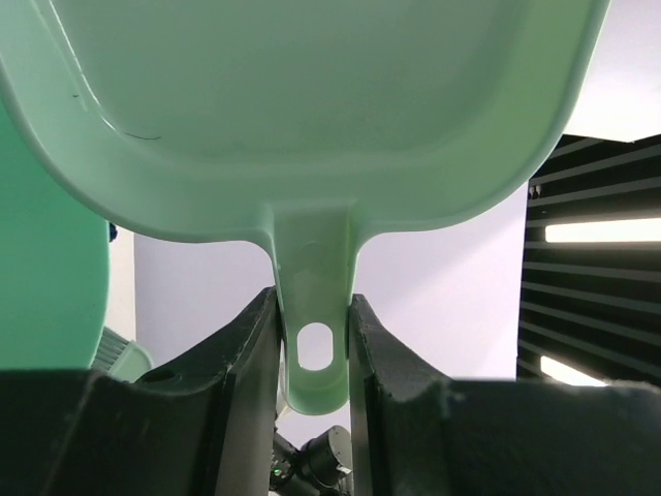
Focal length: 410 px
Question: Checking: how far is the spot at (324, 392) from my camera right now? [centimetres] Tell me briefly.
Answer: Roughly 14.4 cm.

Question: From the camera's point of view, which is nearer: the spot at (101, 31) or the spot at (589, 191)? Tell me briefly.
Answer: I'd say the spot at (101, 31).

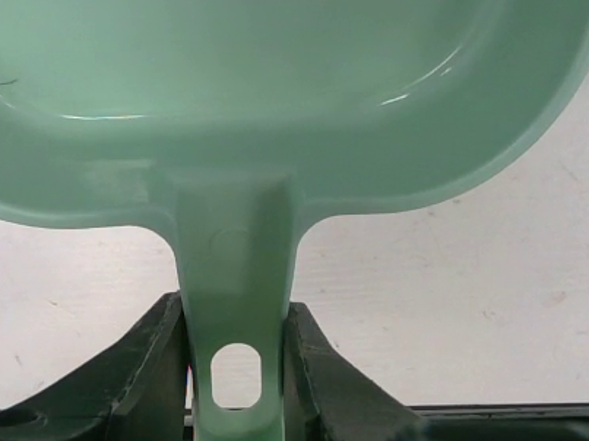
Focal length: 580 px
Question: Checking: how far is the spot at (148, 66) from my camera right now? [centimetres] Tell me briefly.
Answer: Roughly 12.0 cm.

Question: From the camera's point of view, which is nearer: the spot at (146, 251) or the spot at (152, 110)? Tell me briefly.
Answer: I'd say the spot at (152, 110).

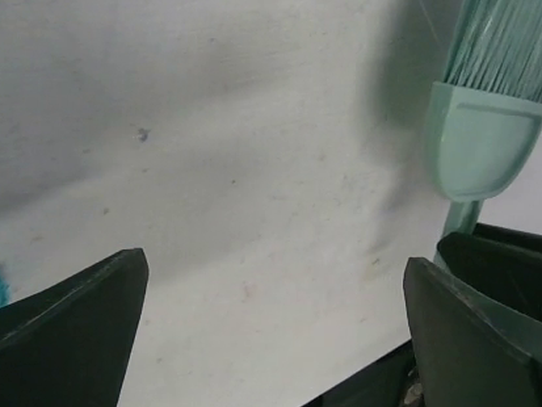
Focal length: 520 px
Question: Checking: how far is the spot at (469, 89) from my camera right now? [centimetres] Tell me briefly.
Answer: Roughly 20.6 cm.

Question: From the camera's point of view, which is nearer: the spot at (306, 254) or the spot at (61, 32)? Tell me briefly.
Answer: I'd say the spot at (61, 32).

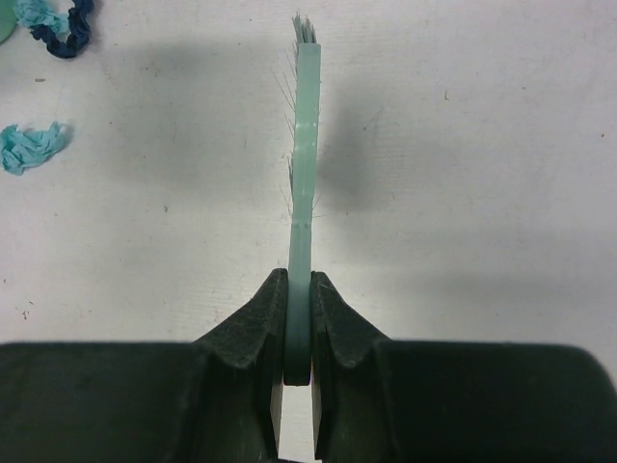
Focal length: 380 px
Question: Checking: how far is the spot at (294, 324) from my camera right now? [centimetres] Tell me briefly.
Answer: Roughly 12.6 cm.

